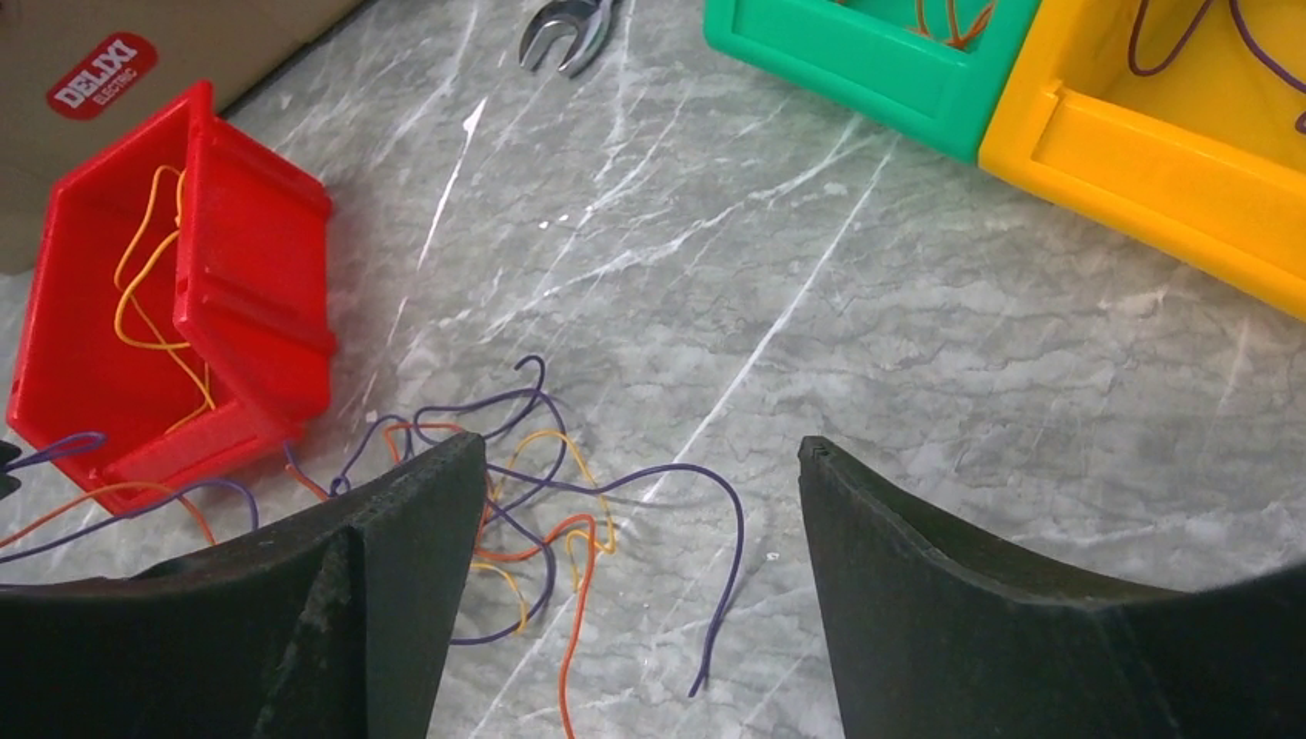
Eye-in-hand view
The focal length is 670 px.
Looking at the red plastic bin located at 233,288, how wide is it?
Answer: ~14.1 centimeters
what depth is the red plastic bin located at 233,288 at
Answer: ~28.7 centimeters
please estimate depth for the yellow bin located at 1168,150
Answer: ~16.6 centimeters
